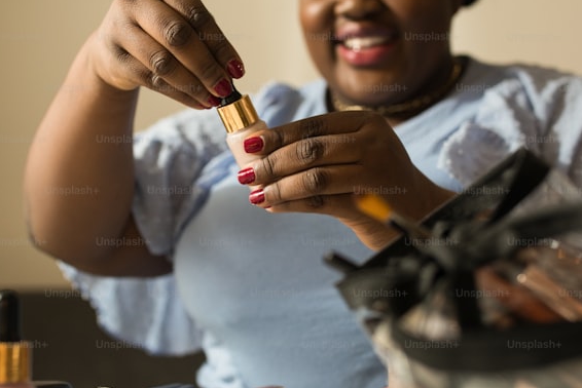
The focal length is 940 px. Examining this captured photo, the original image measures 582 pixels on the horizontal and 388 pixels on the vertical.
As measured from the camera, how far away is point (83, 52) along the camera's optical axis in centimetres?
79

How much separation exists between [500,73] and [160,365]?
920 mm

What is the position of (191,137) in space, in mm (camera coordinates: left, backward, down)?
(106, -1006, -61)

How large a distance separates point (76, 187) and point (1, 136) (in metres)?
1.14

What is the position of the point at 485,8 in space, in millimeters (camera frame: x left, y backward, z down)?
(-378, -1822, -360)

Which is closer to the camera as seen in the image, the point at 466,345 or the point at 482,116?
the point at 466,345

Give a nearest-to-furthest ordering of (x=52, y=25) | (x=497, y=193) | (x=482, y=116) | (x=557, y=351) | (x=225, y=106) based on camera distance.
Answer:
1. (x=557, y=351)
2. (x=497, y=193)
3. (x=225, y=106)
4. (x=482, y=116)
5. (x=52, y=25)

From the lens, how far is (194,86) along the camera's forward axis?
0.64 meters

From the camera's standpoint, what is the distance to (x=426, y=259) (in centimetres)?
34

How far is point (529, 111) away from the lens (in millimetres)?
910

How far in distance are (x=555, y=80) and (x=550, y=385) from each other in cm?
68

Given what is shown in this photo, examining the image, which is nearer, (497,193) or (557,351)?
(557,351)

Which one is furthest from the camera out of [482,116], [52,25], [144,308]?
[52,25]

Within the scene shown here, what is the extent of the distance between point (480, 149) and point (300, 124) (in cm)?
26

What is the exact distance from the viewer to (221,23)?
1790mm

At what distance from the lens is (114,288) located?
1064 millimetres

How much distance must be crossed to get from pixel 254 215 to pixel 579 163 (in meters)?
0.31

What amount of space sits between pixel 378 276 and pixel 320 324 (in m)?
0.57

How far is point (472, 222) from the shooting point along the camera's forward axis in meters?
0.40

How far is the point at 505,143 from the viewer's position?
854mm

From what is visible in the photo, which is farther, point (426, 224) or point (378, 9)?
point (378, 9)

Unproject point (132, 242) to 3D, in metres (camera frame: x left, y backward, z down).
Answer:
(0.17, -0.99, 0.05)

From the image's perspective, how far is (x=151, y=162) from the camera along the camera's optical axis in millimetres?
975
